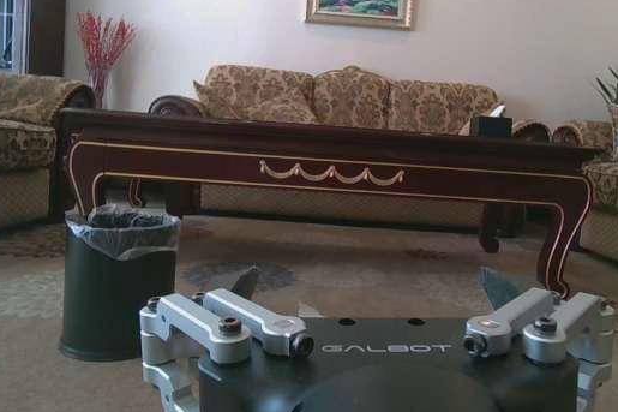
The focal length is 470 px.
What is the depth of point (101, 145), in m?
1.48
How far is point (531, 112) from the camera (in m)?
3.57
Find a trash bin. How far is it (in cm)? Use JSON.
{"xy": [121, 249], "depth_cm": 91.0}
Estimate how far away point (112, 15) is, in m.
3.50
